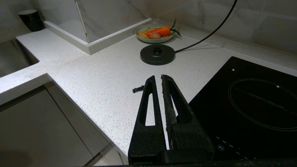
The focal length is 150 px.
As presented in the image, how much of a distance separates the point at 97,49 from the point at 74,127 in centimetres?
44.0

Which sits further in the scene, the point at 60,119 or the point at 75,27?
the point at 60,119

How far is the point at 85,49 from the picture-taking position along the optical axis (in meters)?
0.635

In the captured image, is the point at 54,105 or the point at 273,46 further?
the point at 54,105

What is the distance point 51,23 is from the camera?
0.796 metres

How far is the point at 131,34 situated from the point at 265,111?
2.065 feet

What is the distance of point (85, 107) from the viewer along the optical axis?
421 millimetres

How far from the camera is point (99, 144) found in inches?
40.35

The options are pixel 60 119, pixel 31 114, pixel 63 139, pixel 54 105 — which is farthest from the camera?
pixel 63 139

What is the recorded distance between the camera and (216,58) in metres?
0.576

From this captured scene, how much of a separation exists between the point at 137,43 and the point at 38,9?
635 mm

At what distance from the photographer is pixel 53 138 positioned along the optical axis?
2.373 feet

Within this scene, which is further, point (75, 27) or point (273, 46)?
point (75, 27)

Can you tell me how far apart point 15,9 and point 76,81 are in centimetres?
72.2

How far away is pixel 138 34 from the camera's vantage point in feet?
2.379

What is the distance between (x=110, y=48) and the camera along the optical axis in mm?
672

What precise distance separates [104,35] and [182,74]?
38.7cm

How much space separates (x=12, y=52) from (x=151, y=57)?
78.1 cm

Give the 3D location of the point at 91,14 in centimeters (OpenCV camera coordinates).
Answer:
(-22.1, -26.9, 57.3)

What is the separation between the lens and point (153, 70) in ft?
1.762

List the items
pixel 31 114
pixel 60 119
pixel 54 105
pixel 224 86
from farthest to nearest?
pixel 60 119 > pixel 54 105 > pixel 31 114 > pixel 224 86

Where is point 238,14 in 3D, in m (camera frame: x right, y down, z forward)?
(0.335, -0.262, 0.555)

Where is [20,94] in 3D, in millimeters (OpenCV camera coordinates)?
(-453, 36, 519)
